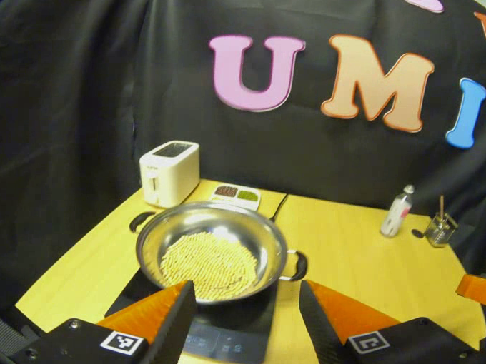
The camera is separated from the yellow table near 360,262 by 47.5 centimetres.
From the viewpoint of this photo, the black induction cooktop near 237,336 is 28.2 centimetres away.
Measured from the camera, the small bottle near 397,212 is 51.9 centimetres away.
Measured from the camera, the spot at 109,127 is 69.2 centimetres away.
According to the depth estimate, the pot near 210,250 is 44.2 centimetres from the camera.
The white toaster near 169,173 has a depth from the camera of 57.0 centimetres.
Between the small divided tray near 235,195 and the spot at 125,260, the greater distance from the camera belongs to the small divided tray near 235,195.
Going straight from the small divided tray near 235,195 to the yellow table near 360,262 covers 43.2 centimetres.
